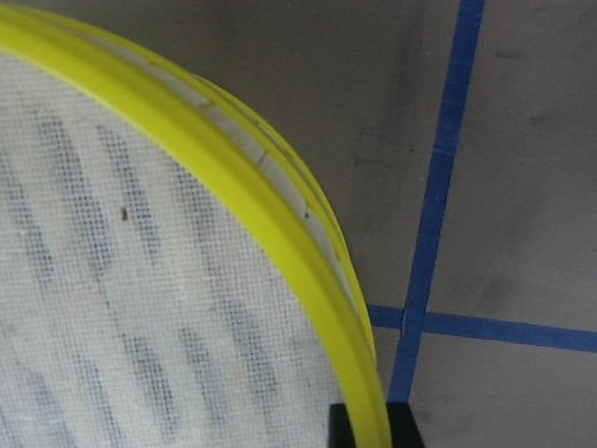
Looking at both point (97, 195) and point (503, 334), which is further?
point (503, 334)

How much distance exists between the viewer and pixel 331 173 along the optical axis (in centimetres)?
24.8

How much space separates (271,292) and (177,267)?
0.087ft

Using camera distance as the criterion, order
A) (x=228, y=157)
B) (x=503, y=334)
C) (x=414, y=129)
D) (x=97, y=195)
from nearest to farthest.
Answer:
(x=228, y=157) → (x=97, y=195) → (x=414, y=129) → (x=503, y=334)

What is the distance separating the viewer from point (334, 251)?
141 mm

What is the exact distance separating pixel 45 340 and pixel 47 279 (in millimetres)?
18

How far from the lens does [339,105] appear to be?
24.2 cm

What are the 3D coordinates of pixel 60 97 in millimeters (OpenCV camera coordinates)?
(-58, -31, 146)

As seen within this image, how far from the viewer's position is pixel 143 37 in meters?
0.236

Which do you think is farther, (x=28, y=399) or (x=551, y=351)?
(x=551, y=351)

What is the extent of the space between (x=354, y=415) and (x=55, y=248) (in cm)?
9.1

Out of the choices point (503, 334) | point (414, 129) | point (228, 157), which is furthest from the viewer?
point (503, 334)

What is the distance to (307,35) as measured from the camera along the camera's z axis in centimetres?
23.5

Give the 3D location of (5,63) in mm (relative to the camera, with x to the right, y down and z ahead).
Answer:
(-69, -38, 143)

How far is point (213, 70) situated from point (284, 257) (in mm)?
144

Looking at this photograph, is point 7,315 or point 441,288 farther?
point 441,288

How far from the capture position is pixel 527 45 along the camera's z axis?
0.235 meters

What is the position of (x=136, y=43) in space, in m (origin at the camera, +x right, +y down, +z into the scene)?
(-0.064, -0.072, 0.237)

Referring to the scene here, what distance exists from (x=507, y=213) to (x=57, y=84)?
0.186 metres

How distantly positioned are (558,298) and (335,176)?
0.116 meters

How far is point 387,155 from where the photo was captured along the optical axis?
0.808ft

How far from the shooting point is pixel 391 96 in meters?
0.240

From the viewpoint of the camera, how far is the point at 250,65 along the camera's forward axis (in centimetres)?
23.8
